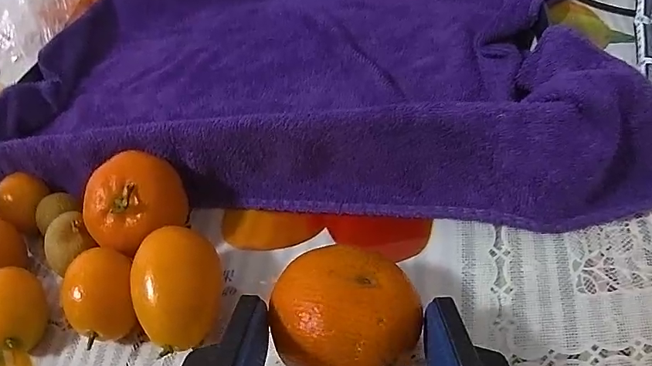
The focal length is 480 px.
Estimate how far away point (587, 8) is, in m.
0.251
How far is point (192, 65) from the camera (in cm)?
27.5
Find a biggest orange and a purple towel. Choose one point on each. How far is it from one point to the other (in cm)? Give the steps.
Biggest orange: pixel (343, 309), depth ≈ 10.3 cm
Purple towel: pixel (373, 72), depth ≈ 21.7 cm
Difference in the image plane ≈ 8.2 cm
Depth difference = 21.7 - 10.3 = 11.4 cm
Total distance = sqrt(difference in the image plane^2 + depth difference^2) = sqrt(8.2^2 + 11.4^2) = 14.0 cm
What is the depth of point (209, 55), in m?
0.279
